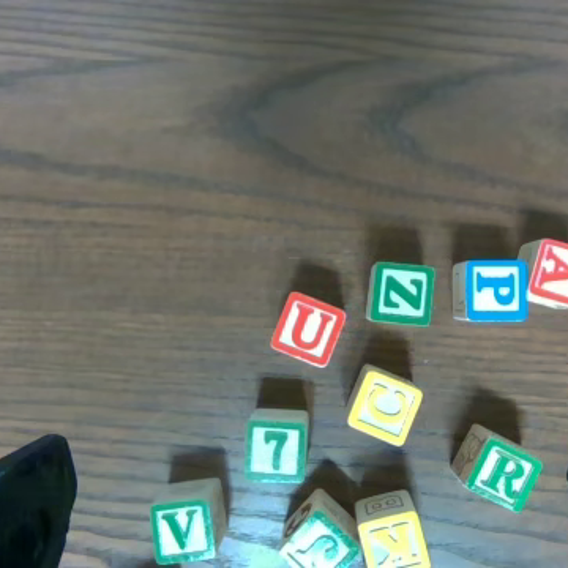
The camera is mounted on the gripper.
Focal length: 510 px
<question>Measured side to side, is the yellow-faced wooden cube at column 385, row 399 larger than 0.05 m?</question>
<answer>no</answer>
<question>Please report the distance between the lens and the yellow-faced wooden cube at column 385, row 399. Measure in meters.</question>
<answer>Approximately 0.254 m.</answer>
